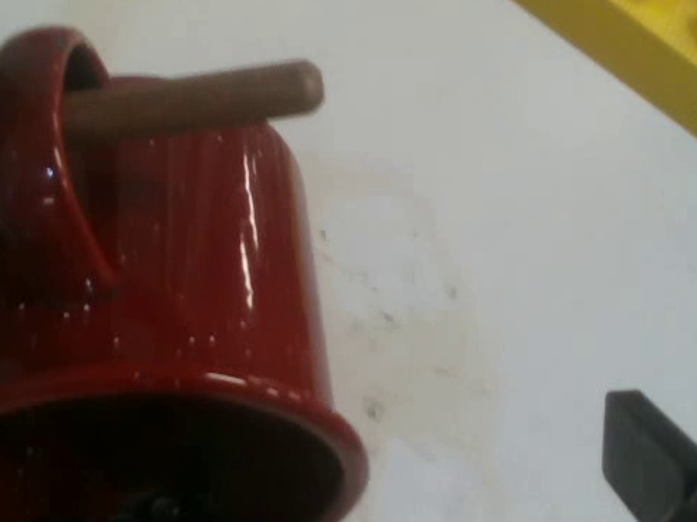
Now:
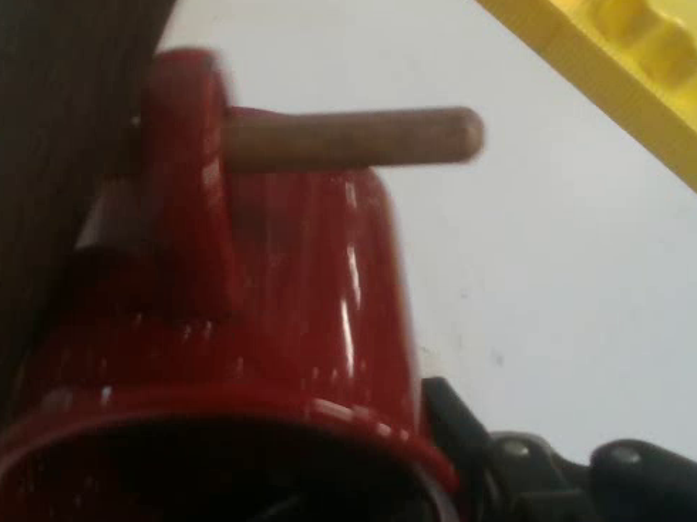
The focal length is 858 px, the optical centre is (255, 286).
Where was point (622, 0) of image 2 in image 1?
out of view
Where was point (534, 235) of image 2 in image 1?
[483, 166]
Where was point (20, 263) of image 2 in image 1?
out of view
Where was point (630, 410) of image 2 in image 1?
[586, 329]
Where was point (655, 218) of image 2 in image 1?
[608, 136]
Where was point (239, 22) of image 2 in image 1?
out of view
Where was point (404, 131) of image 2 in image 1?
[246, 89]
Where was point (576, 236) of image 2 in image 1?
[527, 163]
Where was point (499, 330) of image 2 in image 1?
[450, 264]
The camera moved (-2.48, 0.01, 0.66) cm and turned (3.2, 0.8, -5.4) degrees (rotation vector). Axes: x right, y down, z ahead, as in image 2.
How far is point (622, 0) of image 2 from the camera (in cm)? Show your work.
Same point in image 1: out of view, so can't triangulate
Depth by eye ≈ 81.1 cm
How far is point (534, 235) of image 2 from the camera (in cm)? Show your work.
Same point in image 1: (483, 166)
Lens distortion: small
With the camera's turn undone = (483, 166) rotated by (-3.2, -0.8, 5.4) degrees = (477, 236)
Parallax in x = 477 - 534 = -57 px
Pixels from centre = 477 - 255 = 222 px
Depth = (focal length × move right - pixels from centre × move ahead) / parallax = (858 × (-2.48) - 222 × 0.66) / (-57) = (-2127.84 - 146.52) / (-57) = -2274.36 / (-57) = 39.9 cm
